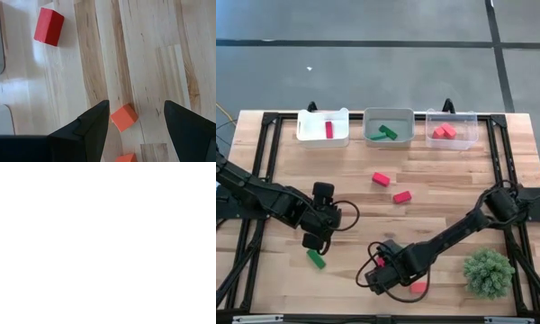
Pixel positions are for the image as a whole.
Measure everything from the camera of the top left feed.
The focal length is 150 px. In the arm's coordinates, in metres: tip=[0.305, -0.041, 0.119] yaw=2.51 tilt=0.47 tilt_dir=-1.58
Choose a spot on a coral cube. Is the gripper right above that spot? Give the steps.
Coral cube: at (124, 117)
Spot straight below the gripper: (155, 96)
Error right in the image ~ -0.045 m
Error up in the image ~ -0.030 m
Image right, in the arm's axes = (cos(yaw), sin(yaw)) = (cos(2.51), sin(2.51)) = (-0.807, 0.590)
Image up, in the arm's axes = (-sin(yaw), cos(yaw)) = (-0.590, -0.807)
Move = error right * image right + error up * image up = -0.045 * (-0.807, 0.590) + (-0.030) * (-0.590, -0.807) = (0.054, -0.002) m
New position = tip + move = (0.305, -0.041) + (0.054, -0.002) = (0.359, -0.043) m
Length of the move = sqrt(0.054**2 + (-0.002)**2) = 0.054 m
Lined up (within 0.02 m)? 0.054 >= 0.02, so no
